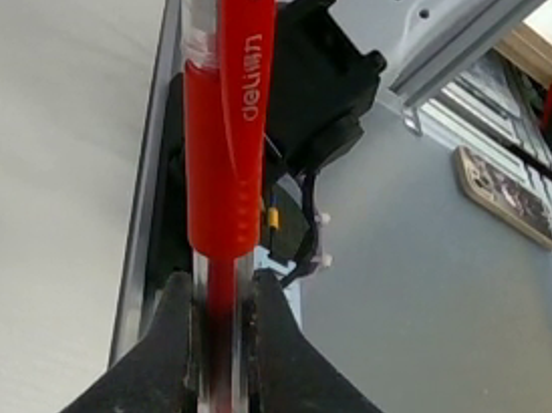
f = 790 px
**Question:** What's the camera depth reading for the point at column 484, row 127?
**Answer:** ~970 mm

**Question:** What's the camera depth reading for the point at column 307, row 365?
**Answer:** ~99 mm

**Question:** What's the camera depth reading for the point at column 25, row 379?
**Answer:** ~367 mm

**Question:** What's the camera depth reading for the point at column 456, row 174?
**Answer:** ~833 mm

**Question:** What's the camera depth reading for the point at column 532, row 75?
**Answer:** ~1107 mm

